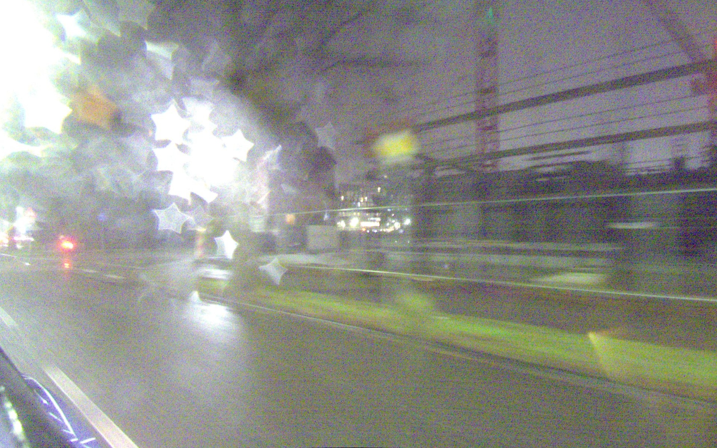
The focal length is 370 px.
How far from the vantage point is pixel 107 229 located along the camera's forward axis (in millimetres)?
31925

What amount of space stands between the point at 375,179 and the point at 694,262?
15.0 metres

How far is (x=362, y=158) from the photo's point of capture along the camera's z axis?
70.2 feet

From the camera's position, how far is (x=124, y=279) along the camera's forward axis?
12.3 m

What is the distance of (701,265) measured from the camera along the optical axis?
13.1 m

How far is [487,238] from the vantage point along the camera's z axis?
59.8 ft

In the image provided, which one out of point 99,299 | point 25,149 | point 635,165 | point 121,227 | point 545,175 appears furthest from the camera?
point 25,149

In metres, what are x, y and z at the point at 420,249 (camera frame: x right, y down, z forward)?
(3.69, 1.44, 20.44)

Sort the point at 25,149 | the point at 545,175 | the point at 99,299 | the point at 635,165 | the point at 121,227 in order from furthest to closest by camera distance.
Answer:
the point at 25,149, the point at 121,227, the point at 545,175, the point at 635,165, the point at 99,299

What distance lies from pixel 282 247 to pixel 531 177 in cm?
1166

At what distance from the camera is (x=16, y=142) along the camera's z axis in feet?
125

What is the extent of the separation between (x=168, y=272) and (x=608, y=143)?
16961 millimetres

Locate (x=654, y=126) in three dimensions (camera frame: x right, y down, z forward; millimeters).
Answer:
(10688, -3336, 13193)

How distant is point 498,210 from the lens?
17991 millimetres

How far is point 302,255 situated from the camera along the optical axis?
22.6 meters

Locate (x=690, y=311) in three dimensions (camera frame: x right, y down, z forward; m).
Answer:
(5.49, 1.40, 6.05)

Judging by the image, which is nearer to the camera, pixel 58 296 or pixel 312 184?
pixel 58 296

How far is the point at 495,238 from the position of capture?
1804 cm

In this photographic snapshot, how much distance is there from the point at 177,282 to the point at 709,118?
1747cm

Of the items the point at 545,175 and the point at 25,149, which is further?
the point at 25,149

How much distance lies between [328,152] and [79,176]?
41.2 m

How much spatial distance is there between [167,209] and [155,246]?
360cm

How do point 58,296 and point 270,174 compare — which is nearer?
point 58,296
